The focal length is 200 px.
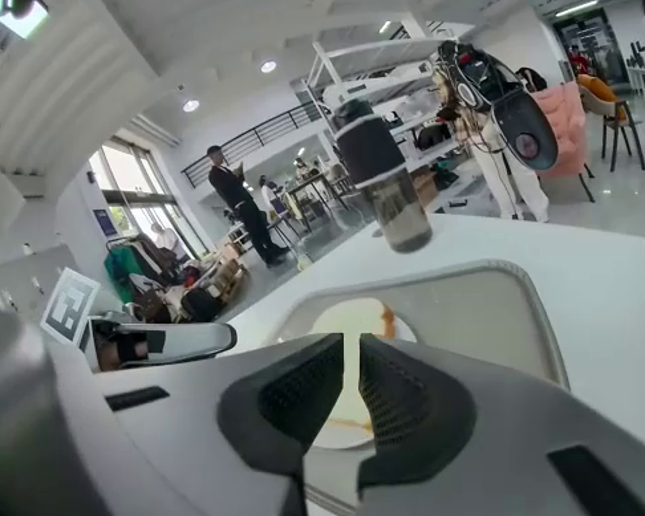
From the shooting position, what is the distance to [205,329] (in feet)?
0.55

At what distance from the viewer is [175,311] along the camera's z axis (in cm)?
244.5

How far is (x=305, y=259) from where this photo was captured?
214.2 cm

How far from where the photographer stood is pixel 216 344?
16.7 centimetres

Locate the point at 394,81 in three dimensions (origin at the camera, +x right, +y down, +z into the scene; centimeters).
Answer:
(62.5, -164.1, 136.3)

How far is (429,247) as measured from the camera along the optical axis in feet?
0.99

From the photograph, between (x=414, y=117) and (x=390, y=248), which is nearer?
(x=390, y=248)

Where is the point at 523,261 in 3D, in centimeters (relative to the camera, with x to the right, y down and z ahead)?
(22.5, 1.1, 16.1)

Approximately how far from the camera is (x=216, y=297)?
242.0 centimetres

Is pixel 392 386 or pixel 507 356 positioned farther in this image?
pixel 507 356

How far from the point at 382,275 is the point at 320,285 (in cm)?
14.1

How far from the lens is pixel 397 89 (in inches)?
60.93

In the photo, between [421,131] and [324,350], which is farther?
[421,131]

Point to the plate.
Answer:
(405, 332)

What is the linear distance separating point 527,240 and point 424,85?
8.805 feet

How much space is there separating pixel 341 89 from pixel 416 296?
1817 mm

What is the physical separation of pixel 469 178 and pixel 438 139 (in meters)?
0.80

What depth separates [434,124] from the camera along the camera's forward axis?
2126 mm
